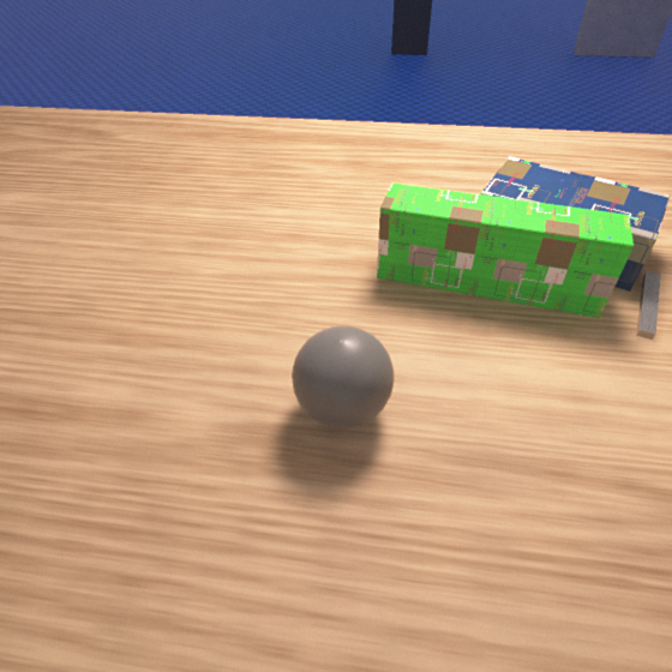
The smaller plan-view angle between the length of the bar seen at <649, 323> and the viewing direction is 27 deg.
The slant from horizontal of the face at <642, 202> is 0 deg.
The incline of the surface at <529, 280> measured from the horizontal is 90 deg.
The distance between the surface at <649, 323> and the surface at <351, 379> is 26 cm.
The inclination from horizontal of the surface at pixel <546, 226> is 1 deg.
